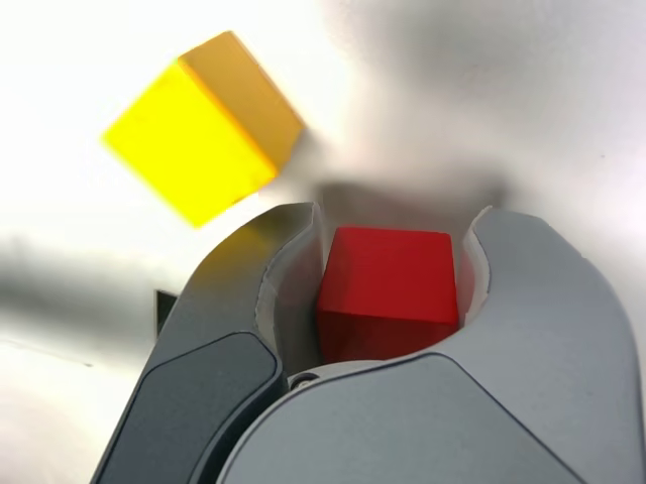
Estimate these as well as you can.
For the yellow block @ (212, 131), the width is 5.4 centimetres.
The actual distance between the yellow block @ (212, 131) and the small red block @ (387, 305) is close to 6.9 centimetres.
